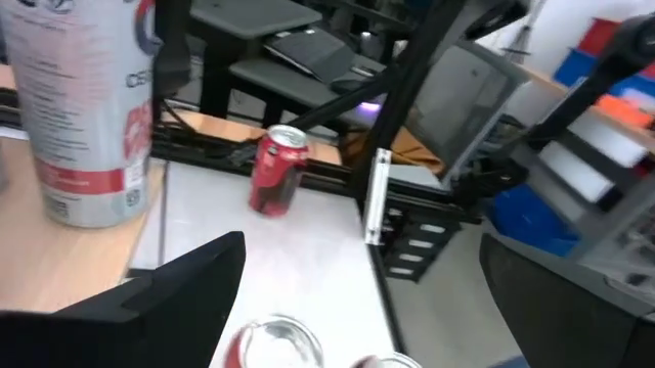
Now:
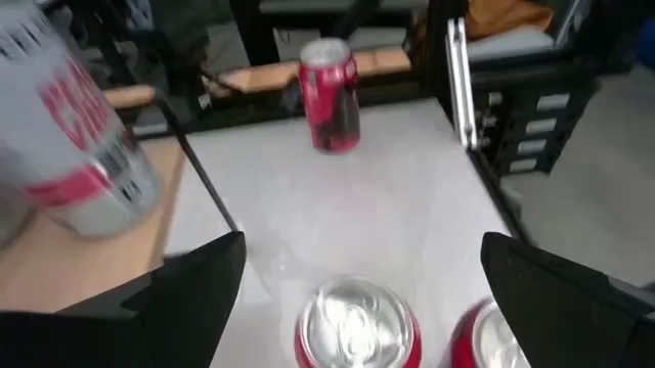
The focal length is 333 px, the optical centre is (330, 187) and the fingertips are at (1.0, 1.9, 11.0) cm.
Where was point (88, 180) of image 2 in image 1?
[113, 180]
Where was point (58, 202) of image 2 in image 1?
[73, 187]
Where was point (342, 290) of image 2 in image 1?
[272, 327]
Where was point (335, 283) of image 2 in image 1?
[269, 319]
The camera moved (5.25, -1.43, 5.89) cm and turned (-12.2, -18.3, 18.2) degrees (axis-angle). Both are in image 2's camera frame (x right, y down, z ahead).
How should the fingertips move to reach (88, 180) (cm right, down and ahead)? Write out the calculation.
In image 1: (113, 180)
Lens distortion: small
With the camera's turn undone = (113, 180) rotated by (12.2, 18.3, -18.2) degrees = (237, 159)
Disparity in x = 237 − 88 = 149 px
Pixels from centre = 237 − 330 = -93 px
Depth = (focal length × move right − pixels from centre × move ahead) ÷ disparity = (333 × 5.25 − (-93) × 5.89) ÷ 149 = (1748.25 − (-547.77)) ÷ 149 = 2296.02 ÷ 149 = 15.4 cm
Right of the camera ≈ -11.4 cm
Down from the camera ≈ -0.3 cm
Offset = (right, down, depth) − fingertips = (-11.4, -0.3, 15.4) − (1.0, 1.9, 11.0) = (-12.4, -2.2, 4.4) cm
Would closing now pinch that exact spot? no
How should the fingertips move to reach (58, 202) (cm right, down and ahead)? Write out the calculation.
In image 1: (73, 187)
Lens distortion: small
With the camera's turn undone = (73, 187) rotated by (12.2, 18.3, -18.2) degrees = (212, 175)
Disparity in x = 212 − 58 = 154 px
Pixels from centre = 212 − 330 = -118 px
Depth = (focal length × move right − pixels from centre × move ahead) ÷ disparity = (333 × 5.25 − (-118) × 5.89) ÷ 154 = (1748.25 − (-695.02)) ÷ 154 = 2443.27 ÷ 154 = 15.9 cm
Right of the camera ≈ -13.2 cm
Down from the camera ≈ 0.8 cm
Offset = (right, down, depth) − fingertips = (-13.2, 0.8, 15.9) − (1.0, 1.9, 11.0) = (-14.2, -1.1, 4.9) cm
Would closing now pinch that exact spot? no
